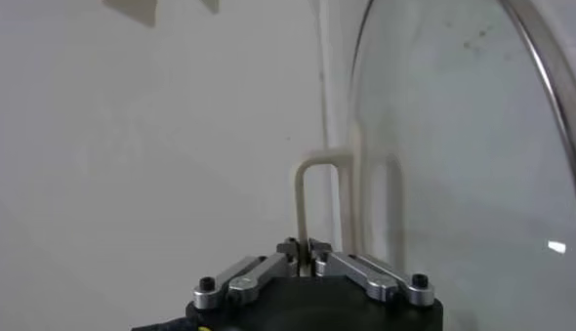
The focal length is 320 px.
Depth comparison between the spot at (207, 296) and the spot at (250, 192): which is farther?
Of the spot at (207, 296) and the spot at (250, 192), the one farther from the camera is the spot at (250, 192).

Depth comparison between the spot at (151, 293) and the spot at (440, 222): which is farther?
Of the spot at (151, 293) and the spot at (440, 222), the one farther from the camera is the spot at (151, 293).

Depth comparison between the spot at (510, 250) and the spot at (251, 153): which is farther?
Of the spot at (510, 250) and the spot at (251, 153), the one farther from the camera is the spot at (251, 153).

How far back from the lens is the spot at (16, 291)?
The camera's distance to the spot at (16, 291) comes out to 63.8 cm.

